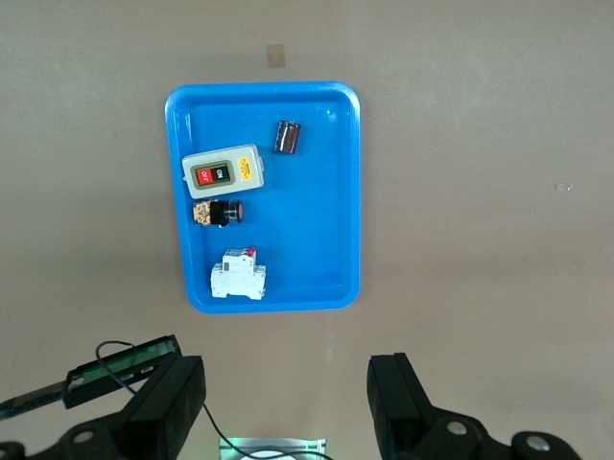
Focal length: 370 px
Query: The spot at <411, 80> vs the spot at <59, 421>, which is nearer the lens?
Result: spot at <411, 80>
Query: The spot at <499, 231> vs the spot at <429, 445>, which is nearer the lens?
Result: spot at <429, 445>
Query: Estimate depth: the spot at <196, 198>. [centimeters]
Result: 54
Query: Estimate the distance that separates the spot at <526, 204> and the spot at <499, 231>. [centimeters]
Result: 6
